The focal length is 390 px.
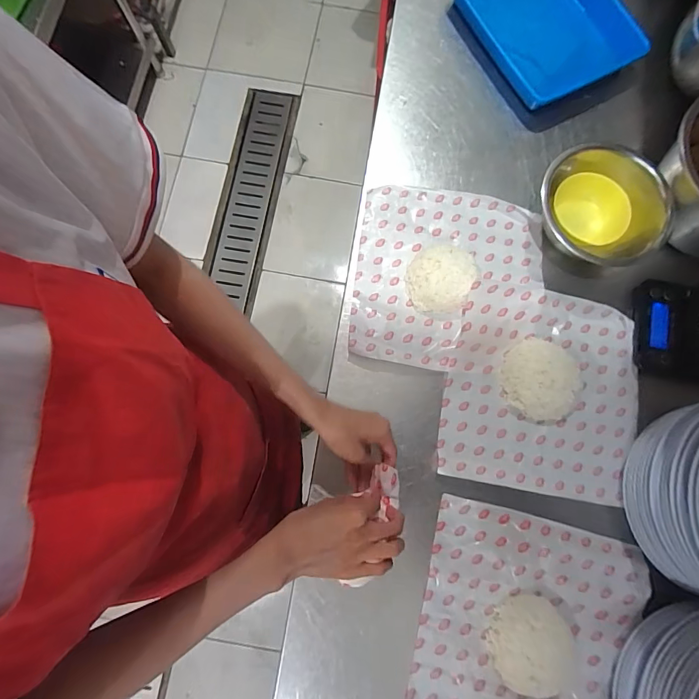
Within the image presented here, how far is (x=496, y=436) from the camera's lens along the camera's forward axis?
0.510 meters

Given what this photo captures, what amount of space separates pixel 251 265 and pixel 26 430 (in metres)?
1.315

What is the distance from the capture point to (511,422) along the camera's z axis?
1.684ft

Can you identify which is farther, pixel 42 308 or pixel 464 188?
pixel 464 188

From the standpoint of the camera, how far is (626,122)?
634 mm

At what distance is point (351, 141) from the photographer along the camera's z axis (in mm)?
1524

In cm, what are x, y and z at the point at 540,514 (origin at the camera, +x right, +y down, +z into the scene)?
(23.9, 20.8, 49.3)

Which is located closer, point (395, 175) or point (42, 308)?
point (42, 308)

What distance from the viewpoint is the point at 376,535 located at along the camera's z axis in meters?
0.406

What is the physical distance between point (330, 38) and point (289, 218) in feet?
2.618

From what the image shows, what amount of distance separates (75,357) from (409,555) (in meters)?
0.433

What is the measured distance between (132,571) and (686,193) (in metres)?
0.710

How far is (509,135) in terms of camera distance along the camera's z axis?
23.42 inches

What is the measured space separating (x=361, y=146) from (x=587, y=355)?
4.239 ft

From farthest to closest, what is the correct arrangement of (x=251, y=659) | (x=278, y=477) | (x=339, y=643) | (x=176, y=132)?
(x=176, y=132) > (x=251, y=659) > (x=278, y=477) > (x=339, y=643)

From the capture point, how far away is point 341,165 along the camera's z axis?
1511mm

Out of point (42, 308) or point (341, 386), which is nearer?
point (42, 308)

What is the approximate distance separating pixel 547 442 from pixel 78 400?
20.19 inches

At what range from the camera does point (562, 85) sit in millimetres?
589

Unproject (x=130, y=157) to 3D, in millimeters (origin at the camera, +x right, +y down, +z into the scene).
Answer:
(-148, -130, 267)

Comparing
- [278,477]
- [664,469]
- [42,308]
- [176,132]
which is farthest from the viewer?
[176,132]

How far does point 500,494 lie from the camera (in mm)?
492

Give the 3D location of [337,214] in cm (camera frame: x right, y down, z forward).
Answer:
(-4.6, -50.4, 146.7)
